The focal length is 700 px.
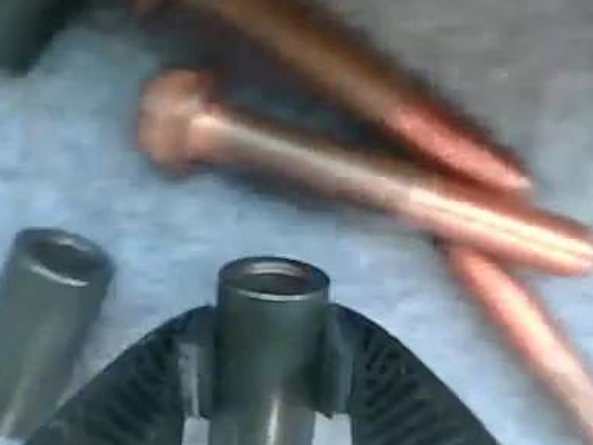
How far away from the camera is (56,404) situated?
0.14m

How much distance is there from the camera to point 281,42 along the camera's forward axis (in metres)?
0.11

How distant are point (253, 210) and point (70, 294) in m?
0.04

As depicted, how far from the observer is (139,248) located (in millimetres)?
133

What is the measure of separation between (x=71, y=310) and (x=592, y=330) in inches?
3.67

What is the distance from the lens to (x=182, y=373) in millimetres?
110

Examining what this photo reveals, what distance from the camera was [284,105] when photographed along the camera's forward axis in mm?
121

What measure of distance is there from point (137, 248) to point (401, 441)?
0.06 metres

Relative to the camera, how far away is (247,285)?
0.363ft

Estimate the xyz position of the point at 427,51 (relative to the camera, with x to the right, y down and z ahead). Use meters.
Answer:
(0.022, -0.029, 0.115)

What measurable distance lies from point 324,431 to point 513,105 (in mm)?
72

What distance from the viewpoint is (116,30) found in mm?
121

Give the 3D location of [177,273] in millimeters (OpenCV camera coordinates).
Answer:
(-22, 9, 133)

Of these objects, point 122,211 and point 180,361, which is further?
point 122,211

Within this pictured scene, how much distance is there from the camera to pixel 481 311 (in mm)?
128

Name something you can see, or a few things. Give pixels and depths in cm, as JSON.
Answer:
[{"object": "black sleeve", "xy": [267, 407], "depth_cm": 11.3}, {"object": "copper bolt", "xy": [291, 8], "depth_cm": 10.7}]

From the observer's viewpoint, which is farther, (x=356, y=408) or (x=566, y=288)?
(x=566, y=288)
